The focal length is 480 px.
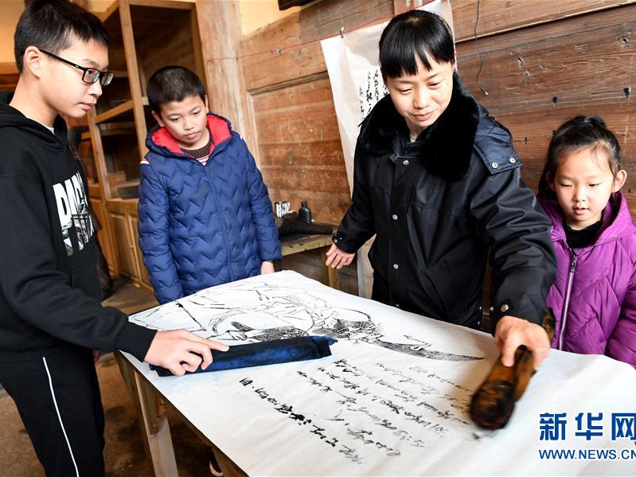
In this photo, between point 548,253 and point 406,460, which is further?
point 548,253

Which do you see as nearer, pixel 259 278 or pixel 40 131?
pixel 40 131

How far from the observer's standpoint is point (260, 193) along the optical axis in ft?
6.90

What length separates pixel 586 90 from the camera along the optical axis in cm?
151

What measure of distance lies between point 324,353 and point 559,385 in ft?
1.47

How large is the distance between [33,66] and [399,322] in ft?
3.47

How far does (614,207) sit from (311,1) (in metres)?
1.72

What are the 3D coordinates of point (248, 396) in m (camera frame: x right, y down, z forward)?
(-0.13, 0.30, 0.90)

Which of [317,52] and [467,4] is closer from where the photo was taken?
[467,4]

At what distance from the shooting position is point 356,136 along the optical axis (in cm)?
231

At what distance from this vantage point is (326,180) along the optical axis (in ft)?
8.82

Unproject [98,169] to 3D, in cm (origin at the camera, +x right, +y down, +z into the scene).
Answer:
(-199, -63, 426)

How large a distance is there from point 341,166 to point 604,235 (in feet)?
4.71

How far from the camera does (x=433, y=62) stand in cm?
107

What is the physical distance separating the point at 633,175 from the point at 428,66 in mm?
850

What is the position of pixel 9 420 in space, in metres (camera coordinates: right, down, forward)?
(-1.62, 0.95, 2.46)

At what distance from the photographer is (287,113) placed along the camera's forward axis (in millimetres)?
2871

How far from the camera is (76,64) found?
1.11 meters

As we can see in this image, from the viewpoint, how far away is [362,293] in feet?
8.75

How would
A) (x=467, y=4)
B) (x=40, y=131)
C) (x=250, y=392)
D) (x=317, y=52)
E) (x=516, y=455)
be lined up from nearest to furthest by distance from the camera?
1. (x=516, y=455)
2. (x=250, y=392)
3. (x=40, y=131)
4. (x=467, y=4)
5. (x=317, y=52)

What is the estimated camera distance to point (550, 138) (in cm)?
163

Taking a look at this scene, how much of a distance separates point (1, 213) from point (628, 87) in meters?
1.68

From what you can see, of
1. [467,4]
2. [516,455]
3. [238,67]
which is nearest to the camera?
[516,455]
